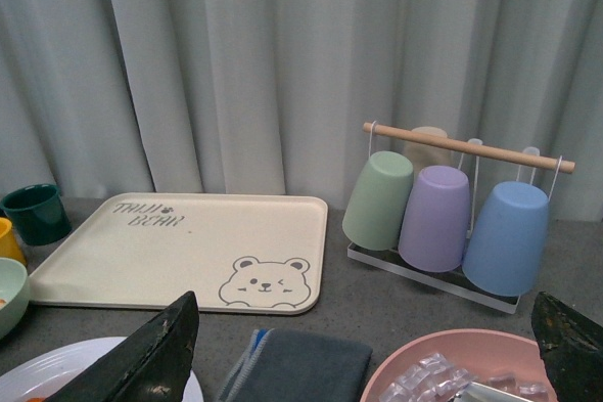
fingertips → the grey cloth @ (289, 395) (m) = 0.315
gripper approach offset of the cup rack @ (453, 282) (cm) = 31.9
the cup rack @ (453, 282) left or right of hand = right
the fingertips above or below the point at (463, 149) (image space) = below
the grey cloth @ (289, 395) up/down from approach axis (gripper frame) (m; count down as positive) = 0.266
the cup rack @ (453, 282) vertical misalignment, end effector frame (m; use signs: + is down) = 0.263
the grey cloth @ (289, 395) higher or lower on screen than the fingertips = lower
